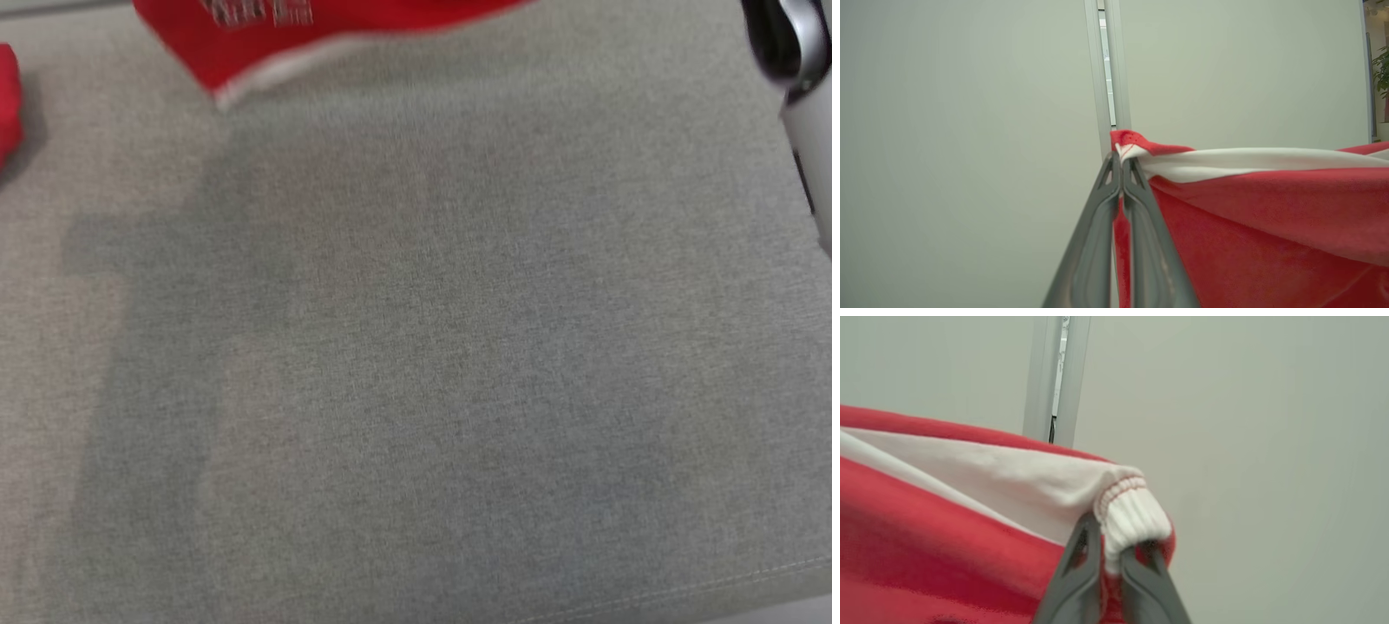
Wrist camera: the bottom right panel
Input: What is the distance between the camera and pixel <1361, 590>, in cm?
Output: Around 47.8 centimeters.
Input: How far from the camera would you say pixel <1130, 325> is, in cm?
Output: That's 52.6 centimeters.
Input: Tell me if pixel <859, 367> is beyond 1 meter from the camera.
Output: No.
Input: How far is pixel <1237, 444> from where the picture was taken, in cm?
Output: About 50.5 centimeters from the camera.
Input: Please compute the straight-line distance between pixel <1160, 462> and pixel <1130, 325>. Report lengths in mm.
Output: Roughly 198 millimeters in a straight line.
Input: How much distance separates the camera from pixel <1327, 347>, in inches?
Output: That's 19.0 inches.
